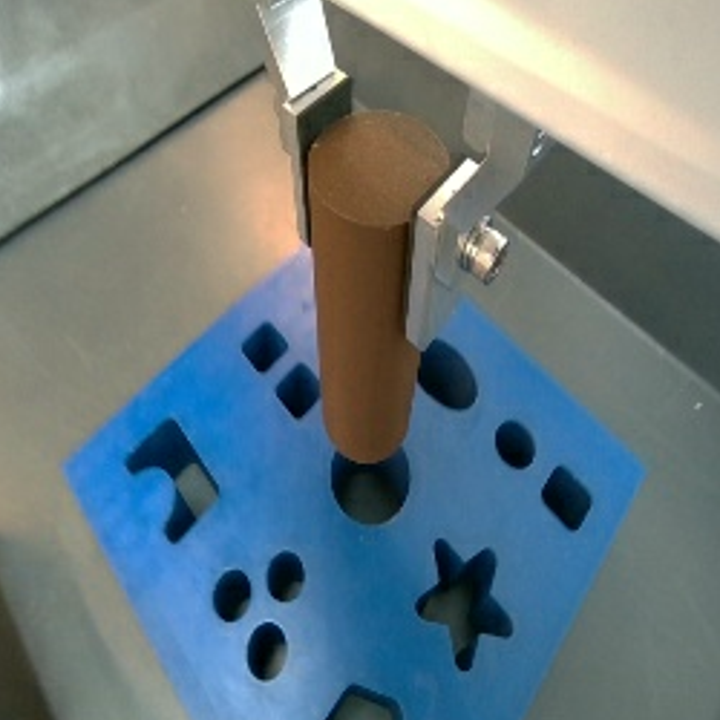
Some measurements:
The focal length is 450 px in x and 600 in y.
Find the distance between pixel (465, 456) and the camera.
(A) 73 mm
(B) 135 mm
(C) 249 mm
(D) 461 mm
C
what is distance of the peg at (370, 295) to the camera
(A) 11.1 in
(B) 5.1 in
B
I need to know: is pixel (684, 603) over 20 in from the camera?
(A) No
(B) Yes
A
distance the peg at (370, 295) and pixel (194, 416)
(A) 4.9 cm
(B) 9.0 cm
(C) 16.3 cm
C
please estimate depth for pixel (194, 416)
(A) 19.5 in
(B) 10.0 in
B
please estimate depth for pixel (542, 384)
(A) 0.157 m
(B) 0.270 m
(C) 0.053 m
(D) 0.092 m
B
